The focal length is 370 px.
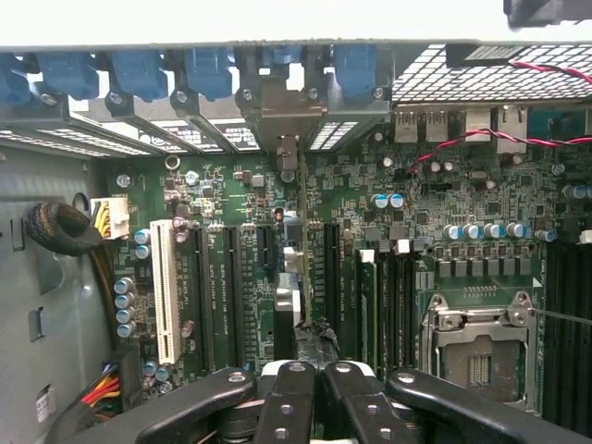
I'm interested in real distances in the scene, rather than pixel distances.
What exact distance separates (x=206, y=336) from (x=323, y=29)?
20.0 centimetres

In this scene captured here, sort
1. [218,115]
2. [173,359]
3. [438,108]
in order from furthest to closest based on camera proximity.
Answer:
[173,359], [438,108], [218,115]

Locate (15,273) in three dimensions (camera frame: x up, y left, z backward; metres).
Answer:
(-0.020, 0.121, -0.155)

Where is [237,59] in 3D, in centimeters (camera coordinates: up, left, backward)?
(5.0, 1.7, -10.8)

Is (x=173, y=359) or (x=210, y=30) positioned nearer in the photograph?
(x=210, y=30)

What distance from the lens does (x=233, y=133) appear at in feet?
0.55

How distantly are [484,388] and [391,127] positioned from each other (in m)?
0.18

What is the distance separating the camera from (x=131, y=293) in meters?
0.23

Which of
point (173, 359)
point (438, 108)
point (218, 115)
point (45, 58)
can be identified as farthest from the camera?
point (173, 359)

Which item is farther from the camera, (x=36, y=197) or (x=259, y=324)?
(x=259, y=324)

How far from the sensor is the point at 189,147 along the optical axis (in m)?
0.20

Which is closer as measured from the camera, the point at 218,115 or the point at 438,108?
the point at 218,115

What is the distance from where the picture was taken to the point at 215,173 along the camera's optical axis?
0.730 feet

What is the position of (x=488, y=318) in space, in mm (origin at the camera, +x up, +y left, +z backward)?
(-59, -124, -231)

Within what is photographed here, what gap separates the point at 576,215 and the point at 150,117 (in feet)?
0.84

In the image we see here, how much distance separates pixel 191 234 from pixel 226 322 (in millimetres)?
60

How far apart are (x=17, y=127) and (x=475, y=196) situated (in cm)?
23.3

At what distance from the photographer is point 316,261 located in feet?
0.74

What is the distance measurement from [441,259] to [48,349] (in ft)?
0.73

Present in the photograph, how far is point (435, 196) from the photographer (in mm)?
227

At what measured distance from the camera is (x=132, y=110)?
0.12 m

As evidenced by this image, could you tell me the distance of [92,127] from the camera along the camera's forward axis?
0.426ft

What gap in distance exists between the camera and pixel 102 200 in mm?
200
